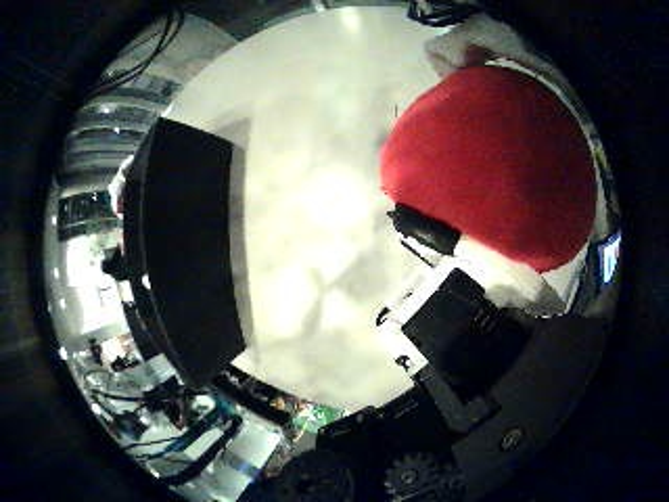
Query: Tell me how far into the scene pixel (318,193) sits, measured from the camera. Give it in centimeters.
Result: 17.9 cm
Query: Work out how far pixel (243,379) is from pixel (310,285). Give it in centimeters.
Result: 40.7 cm
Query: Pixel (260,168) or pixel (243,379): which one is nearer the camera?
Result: pixel (260,168)
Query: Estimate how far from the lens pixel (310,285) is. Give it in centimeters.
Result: 19.8 cm
